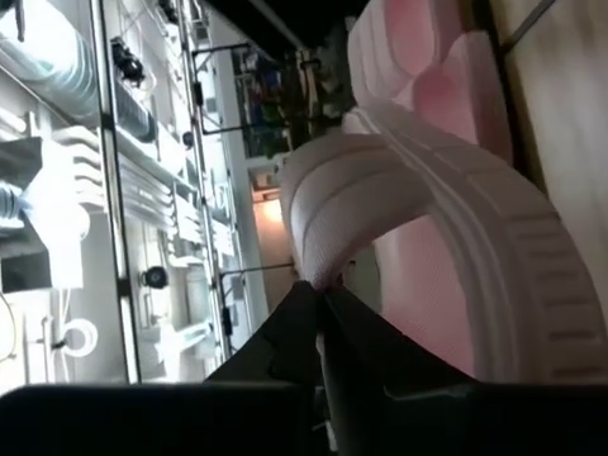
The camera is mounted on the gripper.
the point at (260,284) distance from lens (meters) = 4.7
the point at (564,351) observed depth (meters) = 0.1
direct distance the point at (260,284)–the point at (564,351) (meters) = 4.7
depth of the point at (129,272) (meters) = 3.0
